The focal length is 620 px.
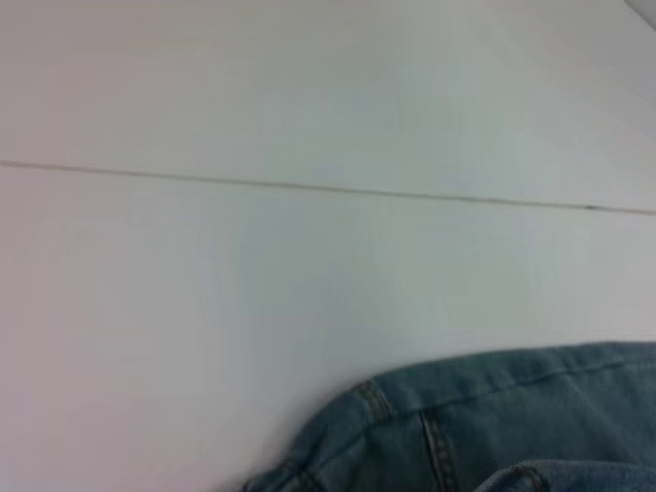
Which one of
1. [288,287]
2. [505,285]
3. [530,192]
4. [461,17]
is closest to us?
[288,287]

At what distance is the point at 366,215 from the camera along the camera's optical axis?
0.404 meters

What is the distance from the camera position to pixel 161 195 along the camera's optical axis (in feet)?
1.137

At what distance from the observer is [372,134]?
0.471 metres

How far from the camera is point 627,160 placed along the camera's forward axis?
62.2 cm

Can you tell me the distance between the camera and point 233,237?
0.347 m

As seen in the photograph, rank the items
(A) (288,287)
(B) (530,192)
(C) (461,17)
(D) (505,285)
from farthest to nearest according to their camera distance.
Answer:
(C) (461,17) > (B) (530,192) > (D) (505,285) > (A) (288,287)

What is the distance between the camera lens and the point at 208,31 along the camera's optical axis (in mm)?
468

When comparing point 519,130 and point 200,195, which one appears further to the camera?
point 519,130

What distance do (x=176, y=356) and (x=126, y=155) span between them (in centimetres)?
13.3

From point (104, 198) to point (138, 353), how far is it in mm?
95

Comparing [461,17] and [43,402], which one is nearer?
[43,402]

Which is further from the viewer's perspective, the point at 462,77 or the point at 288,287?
the point at 462,77

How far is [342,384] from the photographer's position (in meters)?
0.308

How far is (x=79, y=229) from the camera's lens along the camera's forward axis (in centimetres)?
31.0

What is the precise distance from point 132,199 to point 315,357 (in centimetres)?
12.9

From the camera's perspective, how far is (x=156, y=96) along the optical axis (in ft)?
1.308

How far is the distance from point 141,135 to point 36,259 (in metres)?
0.111

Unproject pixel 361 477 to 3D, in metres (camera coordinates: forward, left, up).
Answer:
(0.274, -0.017, -0.099)

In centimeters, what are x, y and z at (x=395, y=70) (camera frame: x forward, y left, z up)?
(55.4, -6.5, 15.8)

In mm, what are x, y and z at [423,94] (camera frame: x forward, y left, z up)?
(545, -89, 134)

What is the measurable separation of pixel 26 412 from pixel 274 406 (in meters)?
0.102

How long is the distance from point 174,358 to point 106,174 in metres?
0.118
